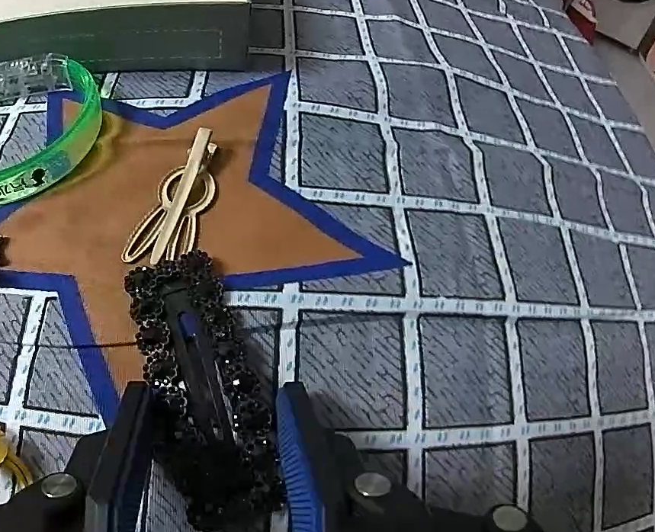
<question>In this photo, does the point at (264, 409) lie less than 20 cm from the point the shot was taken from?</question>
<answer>yes</answer>
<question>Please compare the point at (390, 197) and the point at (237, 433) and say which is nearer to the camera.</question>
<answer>the point at (237, 433)</answer>
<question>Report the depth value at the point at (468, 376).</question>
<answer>approx. 14.5 cm</answer>
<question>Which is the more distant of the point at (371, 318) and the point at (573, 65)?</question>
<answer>the point at (573, 65)</answer>
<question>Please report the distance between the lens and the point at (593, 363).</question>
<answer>approx. 15.9 cm</answer>
